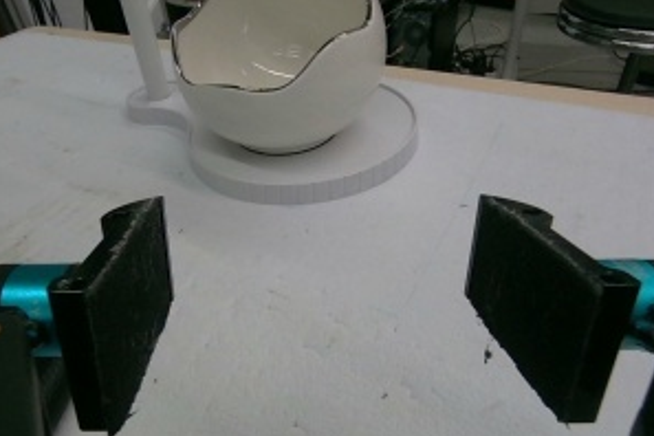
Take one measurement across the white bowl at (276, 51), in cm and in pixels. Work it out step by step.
Physical size ≈ 12.5 cm
Opposite edges: (177, 72), (382, 72)
Size in the image = 382 - 177 = 205 px
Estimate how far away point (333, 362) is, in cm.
21.0
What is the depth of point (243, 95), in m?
0.265
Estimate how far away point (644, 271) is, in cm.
8.2
